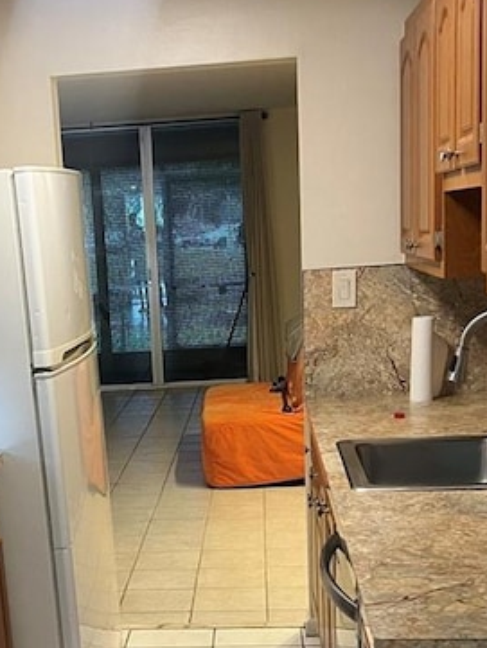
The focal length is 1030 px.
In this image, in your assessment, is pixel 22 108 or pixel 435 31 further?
pixel 22 108

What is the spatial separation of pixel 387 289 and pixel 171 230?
19.0 ft

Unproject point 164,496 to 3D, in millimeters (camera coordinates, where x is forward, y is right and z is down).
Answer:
(5796, -449, 983)

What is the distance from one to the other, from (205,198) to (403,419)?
6234 mm

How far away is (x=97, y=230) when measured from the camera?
929cm

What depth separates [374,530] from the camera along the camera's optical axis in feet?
6.62

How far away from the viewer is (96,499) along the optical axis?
326 centimetres

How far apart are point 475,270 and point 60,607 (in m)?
1.50

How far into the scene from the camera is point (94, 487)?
3246 millimetres

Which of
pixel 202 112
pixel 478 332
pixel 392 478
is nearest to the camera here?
pixel 392 478

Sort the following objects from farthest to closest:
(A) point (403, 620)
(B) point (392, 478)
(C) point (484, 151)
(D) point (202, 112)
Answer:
(D) point (202, 112) → (B) point (392, 478) → (C) point (484, 151) → (A) point (403, 620)

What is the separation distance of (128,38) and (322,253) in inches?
38.2

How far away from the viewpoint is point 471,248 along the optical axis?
9.25 feet

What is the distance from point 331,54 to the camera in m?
3.59

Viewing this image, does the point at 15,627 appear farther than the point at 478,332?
No

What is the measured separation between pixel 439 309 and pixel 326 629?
1218 mm

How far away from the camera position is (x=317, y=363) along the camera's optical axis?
3597 mm

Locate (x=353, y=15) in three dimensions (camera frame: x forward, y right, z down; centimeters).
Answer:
(358, 34, -98)

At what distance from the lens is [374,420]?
315cm

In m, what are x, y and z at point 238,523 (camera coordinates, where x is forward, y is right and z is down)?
(5.21, -0.03, 1.02)

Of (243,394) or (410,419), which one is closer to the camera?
(410,419)

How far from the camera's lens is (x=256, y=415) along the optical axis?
19.5 ft

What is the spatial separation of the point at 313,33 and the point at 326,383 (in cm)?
115
